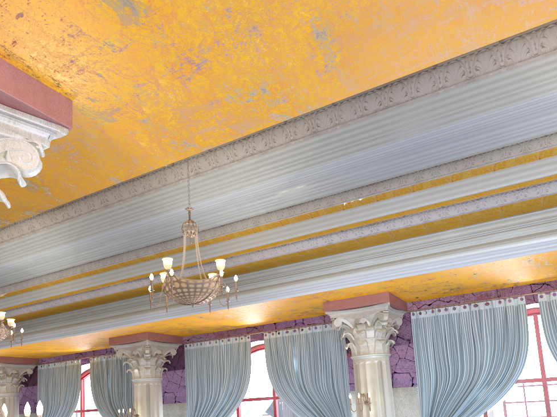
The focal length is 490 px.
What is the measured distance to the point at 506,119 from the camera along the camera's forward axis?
536cm

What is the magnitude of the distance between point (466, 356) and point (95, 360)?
27.0 feet

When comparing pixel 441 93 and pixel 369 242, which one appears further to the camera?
pixel 369 242

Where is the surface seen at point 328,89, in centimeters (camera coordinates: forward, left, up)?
(266, -25, 57)

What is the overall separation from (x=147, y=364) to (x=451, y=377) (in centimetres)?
573

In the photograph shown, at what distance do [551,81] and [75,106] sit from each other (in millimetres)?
4320

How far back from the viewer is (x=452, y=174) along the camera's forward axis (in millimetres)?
5695

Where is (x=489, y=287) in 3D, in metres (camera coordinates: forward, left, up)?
(7.24, -3.16, -1.16)

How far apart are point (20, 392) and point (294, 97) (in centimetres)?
1274

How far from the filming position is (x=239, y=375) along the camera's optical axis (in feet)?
29.2

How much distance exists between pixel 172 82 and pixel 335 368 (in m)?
6.56

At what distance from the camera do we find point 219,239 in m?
7.10

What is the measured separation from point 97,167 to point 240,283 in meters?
4.72

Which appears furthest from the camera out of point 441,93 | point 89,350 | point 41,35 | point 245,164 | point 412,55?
point 89,350

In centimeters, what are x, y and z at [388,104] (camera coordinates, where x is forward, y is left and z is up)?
(559, -116, 105)

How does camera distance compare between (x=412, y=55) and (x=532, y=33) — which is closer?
(x=412, y=55)

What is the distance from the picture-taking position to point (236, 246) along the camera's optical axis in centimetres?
703

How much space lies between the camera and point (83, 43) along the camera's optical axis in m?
2.28

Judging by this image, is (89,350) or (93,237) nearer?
(93,237)

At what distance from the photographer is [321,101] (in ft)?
9.03

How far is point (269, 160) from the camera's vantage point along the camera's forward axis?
6.26 metres

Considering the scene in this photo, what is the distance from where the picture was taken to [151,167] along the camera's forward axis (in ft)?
10.7

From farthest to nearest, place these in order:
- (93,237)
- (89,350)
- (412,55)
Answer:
(89,350), (93,237), (412,55)
